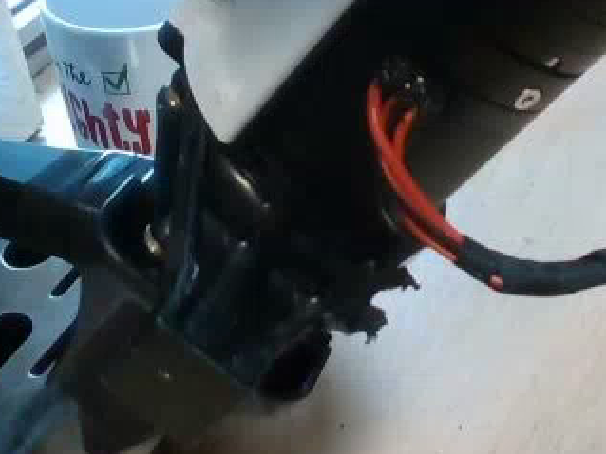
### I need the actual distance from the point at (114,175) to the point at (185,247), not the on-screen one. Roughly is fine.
roughly 0.05 metres

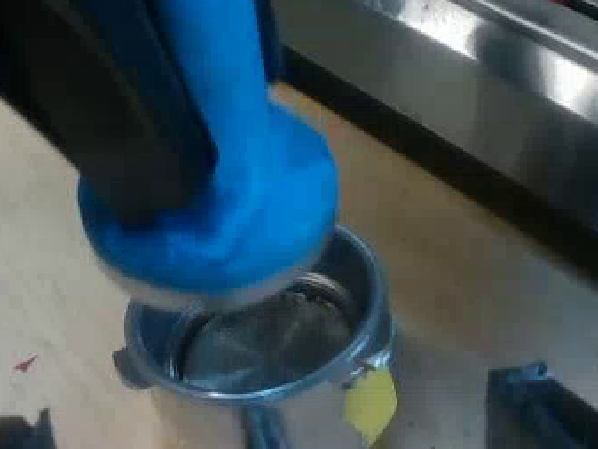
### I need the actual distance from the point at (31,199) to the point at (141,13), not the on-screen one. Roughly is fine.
roughly 0.17 metres

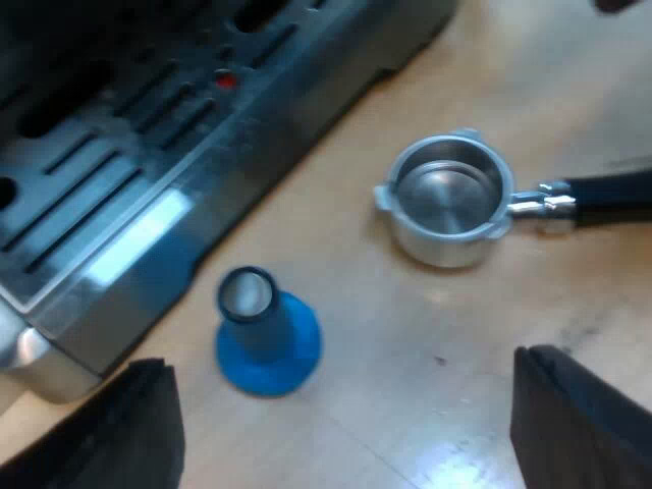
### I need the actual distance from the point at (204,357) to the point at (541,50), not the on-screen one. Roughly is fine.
roughly 0.27 metres

